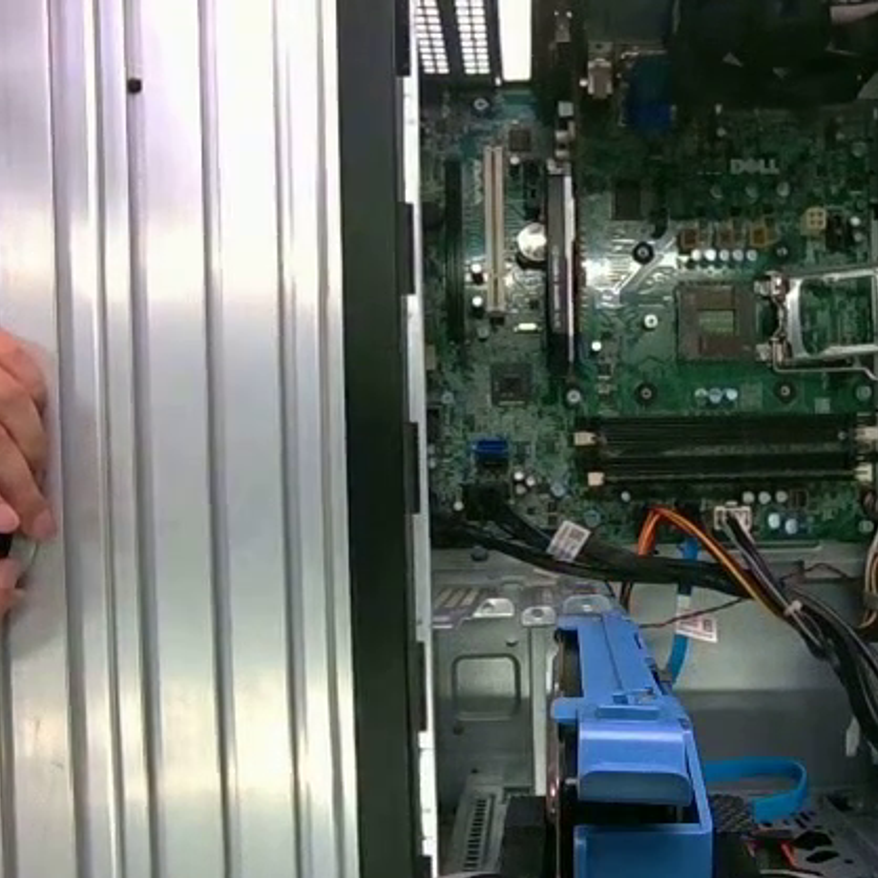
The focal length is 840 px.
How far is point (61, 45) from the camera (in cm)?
45.1
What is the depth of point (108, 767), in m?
0.456
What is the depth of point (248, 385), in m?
0.458
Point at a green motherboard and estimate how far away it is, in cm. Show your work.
Pixel: (704, 393)
Edge pixels: (653, 129), (653, 503)
Size in pixels = 503 - 129 = 374 px
Actual size ≈ 20.0 cm
Depth = focal length * actual size / size in pixels = 840 * 20.0 / 374 = 44.9 cm
